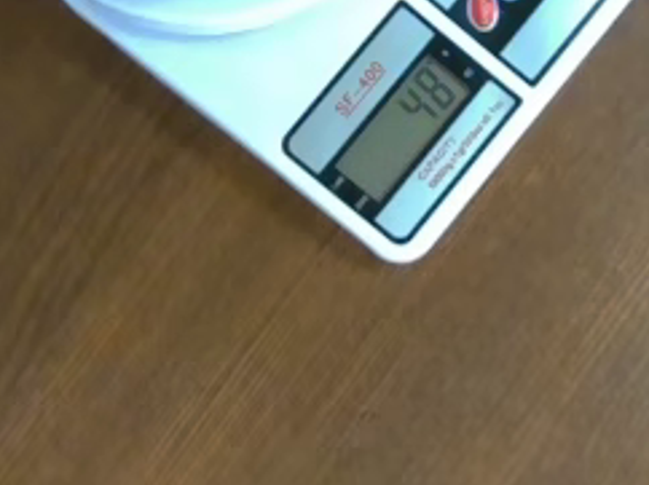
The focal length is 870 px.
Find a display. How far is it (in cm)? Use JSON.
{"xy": [430, 97], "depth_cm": 30.5}
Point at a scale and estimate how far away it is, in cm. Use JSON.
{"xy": [382, 54], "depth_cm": 30.3}
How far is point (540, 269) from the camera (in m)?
0.317
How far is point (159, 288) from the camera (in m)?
0.317
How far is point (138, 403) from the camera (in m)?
0.312
